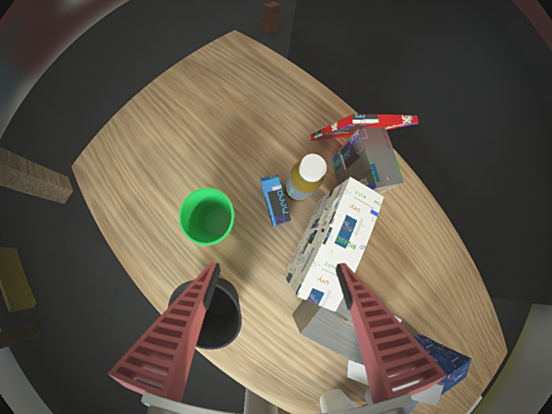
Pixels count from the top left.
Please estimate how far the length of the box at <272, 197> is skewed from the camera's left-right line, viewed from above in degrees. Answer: 75
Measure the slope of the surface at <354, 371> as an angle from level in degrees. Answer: 61
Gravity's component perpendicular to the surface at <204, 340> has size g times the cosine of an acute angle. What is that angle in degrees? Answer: 81
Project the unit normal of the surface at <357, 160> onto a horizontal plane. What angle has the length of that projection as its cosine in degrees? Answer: 0
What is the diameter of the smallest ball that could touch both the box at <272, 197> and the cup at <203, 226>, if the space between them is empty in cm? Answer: 5.1
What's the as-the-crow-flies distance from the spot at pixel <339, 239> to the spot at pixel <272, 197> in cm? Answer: 12.8
